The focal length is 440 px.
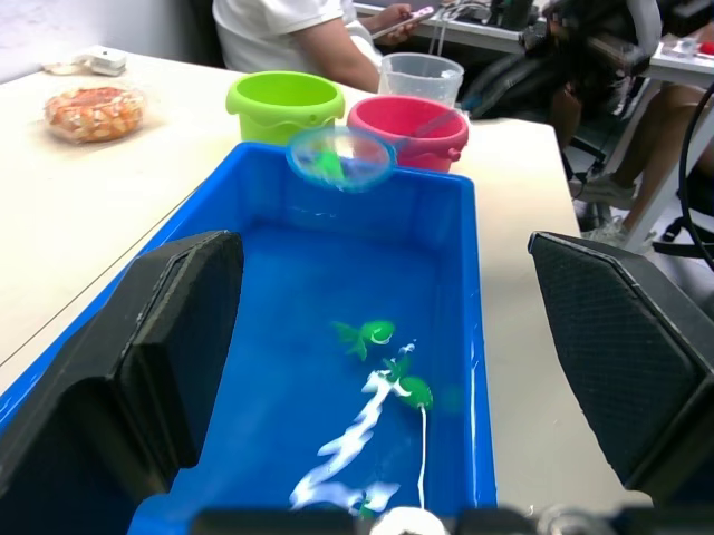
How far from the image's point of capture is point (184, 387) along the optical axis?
63 millimetres

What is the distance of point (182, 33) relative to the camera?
2.865 ft

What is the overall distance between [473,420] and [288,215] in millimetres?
239

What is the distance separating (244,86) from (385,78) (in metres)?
0.138

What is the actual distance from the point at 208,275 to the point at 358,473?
0.536 feet

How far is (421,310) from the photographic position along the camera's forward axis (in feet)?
0.961

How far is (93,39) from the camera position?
712mm

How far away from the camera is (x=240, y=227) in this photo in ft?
1.110

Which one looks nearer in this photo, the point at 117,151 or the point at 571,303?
the point at 571,303

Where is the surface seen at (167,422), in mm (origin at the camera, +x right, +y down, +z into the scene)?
(-27, 23, 63)

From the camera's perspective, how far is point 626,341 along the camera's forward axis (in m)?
0.066

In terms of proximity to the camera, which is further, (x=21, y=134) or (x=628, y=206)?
(x=628, y=206)

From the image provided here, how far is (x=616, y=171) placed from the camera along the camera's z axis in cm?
157.1

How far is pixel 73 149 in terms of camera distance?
47.2 cm

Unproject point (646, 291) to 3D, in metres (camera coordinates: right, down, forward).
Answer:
(0.045, 0.004, 0.065)

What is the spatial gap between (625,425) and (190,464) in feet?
0.225

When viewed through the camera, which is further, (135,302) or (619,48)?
(619,48)
